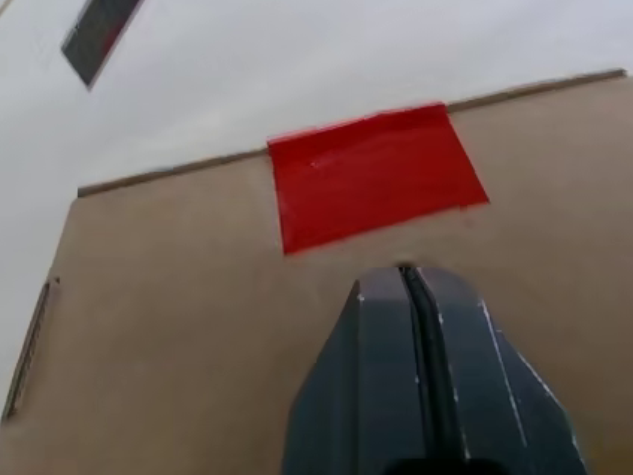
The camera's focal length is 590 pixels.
The direct distance between the point at (x=136, y=451) and the red tape seen at (x=375, y=172) works out to 7.4 cm.
Given the point at (x=179, y=414) and the red tape seen at (x=375, y=172), the farther one from the lens is the red tape seen at (x=375, y=172).
The point at (x=388, y=209) sits 12.3 cm from the camera.
A straight line from the point at (x=179, y=414) to the point at (x=105, y=354) would be 2.3 cm long.
The point at (x=536, y=118) and the point at (x=388, y=209) are 4.4 cm apart.
A straight line from the point at (x=415, y=208) to the point at (x=288, y=283) would be 3.1 cm long.
